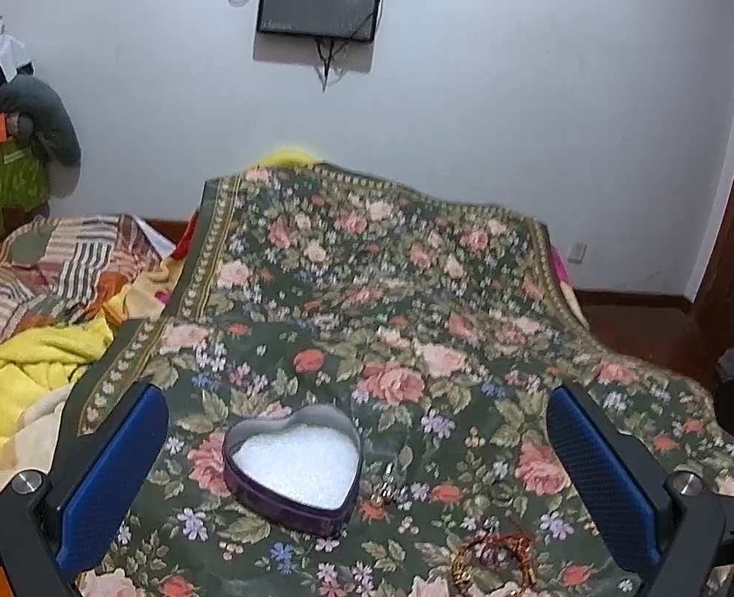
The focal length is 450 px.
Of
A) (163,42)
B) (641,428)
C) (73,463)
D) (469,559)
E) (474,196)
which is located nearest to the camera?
(73,463)

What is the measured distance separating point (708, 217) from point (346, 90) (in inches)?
75.58

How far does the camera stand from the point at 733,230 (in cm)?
165.0

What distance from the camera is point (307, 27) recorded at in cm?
126.8

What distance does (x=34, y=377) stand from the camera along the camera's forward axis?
395 mm

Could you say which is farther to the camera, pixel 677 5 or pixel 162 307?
pixel 677 5

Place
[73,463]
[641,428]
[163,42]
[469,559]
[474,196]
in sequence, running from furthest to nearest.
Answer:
[474,196], [163,42], [641,428], [469,559], [73,463]

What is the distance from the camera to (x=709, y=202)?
5.874 feet

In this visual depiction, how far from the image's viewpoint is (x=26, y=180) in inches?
49.10

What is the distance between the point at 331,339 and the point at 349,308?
0.148 meters

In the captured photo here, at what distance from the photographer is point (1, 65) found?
955mm

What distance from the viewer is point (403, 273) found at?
75.5 cm

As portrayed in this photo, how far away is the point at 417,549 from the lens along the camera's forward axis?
27.5 centimetres

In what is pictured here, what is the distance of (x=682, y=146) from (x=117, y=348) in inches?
88.27

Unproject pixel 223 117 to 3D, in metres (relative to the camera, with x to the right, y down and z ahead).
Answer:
(-0.506, -0.632, 1.451)

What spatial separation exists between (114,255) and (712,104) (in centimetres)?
246.5

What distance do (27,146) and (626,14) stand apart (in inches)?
93.68

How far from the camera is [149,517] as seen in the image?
0.251m

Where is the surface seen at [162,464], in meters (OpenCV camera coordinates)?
(-0.147, 0.125, 0.292)

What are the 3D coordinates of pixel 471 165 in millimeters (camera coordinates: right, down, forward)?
(395, -494, 1624)

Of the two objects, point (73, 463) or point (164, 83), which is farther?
point (164, 83)

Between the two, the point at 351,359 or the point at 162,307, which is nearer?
the point at 351,359

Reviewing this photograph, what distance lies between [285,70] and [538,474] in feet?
4.801
